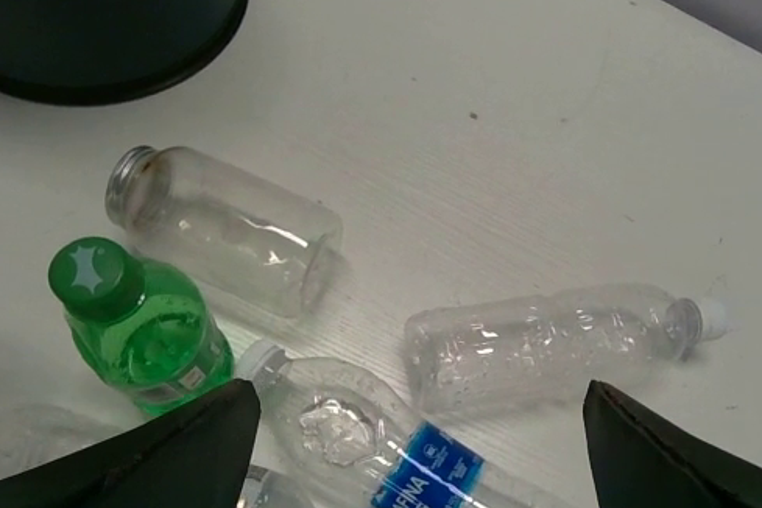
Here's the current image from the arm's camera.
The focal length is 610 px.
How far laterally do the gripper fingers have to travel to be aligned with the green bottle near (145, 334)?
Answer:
left by 4.9 in
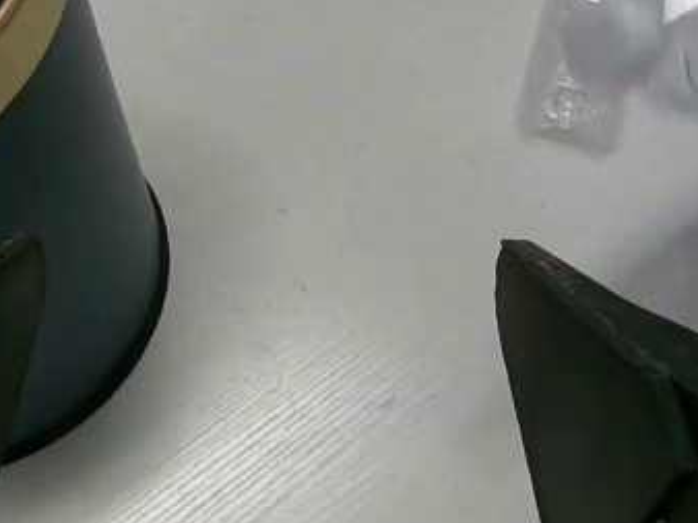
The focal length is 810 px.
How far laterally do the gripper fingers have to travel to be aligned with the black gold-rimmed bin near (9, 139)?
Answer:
left by 3.7 in
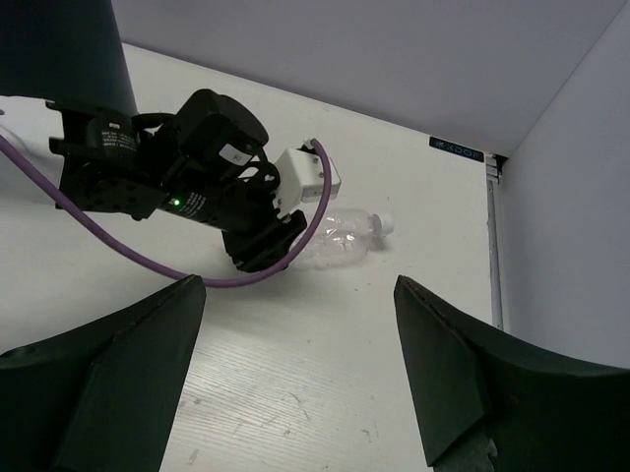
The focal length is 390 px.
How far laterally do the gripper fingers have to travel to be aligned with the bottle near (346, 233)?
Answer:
right by 2.0 in
